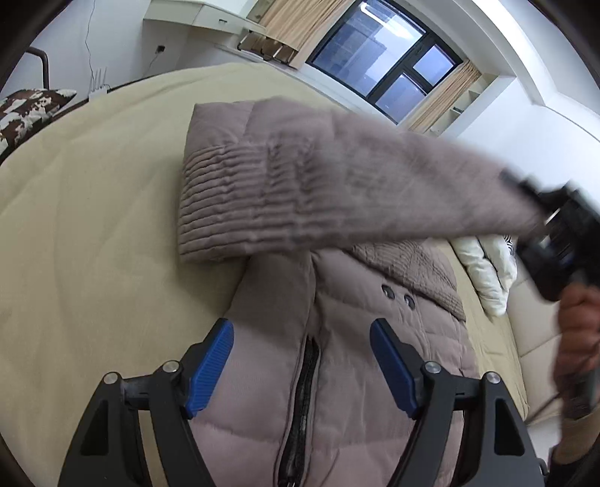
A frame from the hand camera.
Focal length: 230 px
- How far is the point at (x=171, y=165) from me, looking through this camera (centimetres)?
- The camera is 20.7 cm from the point at (x=171, y=165).
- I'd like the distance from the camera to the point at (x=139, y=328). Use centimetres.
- Estimated at 11.3 cm.
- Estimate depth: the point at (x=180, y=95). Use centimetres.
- That's 32.0 cm.
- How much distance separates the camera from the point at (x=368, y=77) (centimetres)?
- Estimated at 213.9 cm.
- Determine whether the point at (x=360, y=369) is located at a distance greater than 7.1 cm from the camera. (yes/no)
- Yes
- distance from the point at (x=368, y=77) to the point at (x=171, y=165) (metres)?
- Best guess: 3.086 m.
